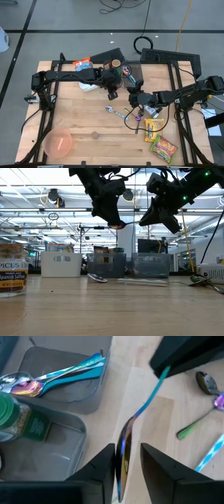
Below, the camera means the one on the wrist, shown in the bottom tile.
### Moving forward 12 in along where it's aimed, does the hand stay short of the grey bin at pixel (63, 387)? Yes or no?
No.

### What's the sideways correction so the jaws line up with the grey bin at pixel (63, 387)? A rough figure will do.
Left by 4 in.

